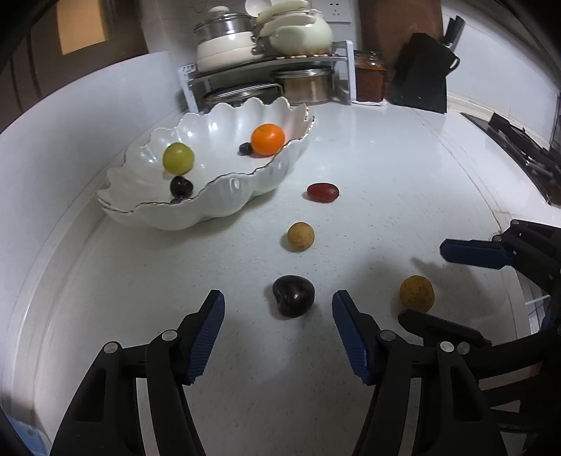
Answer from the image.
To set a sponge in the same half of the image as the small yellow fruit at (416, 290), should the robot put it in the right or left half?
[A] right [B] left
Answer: [A]
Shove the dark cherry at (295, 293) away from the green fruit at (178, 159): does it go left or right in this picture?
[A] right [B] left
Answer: [A]
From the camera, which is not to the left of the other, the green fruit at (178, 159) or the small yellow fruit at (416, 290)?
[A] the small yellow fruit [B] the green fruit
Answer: [A]
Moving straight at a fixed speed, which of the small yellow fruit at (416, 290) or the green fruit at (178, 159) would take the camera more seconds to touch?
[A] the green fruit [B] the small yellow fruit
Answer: [A]
